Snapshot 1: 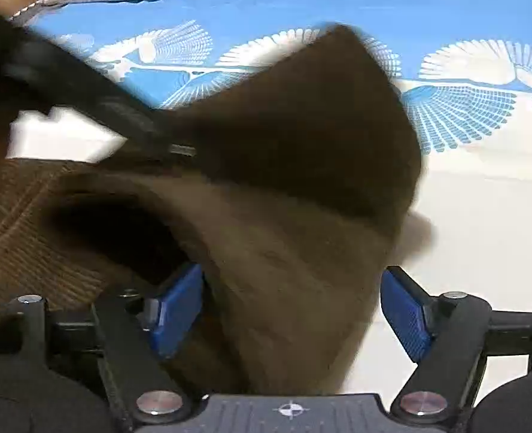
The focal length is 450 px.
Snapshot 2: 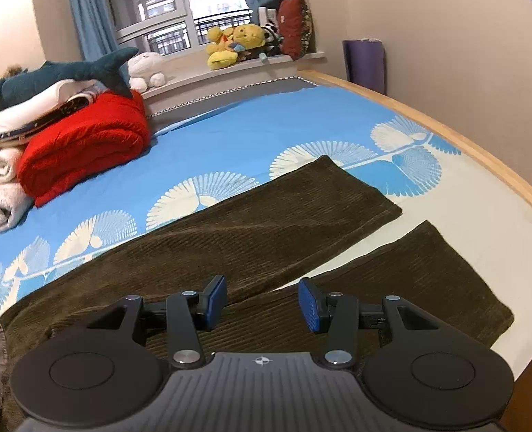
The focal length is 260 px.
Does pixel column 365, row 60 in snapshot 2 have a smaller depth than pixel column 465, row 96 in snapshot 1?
no
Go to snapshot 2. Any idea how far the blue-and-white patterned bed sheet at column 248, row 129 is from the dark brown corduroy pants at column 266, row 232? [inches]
19.5
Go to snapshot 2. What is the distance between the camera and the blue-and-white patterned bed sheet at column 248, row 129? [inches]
32.4
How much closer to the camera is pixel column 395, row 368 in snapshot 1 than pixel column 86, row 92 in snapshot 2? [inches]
18.0
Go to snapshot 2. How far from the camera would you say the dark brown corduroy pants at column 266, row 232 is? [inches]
17.6
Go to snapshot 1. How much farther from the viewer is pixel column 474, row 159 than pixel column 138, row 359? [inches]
13.4
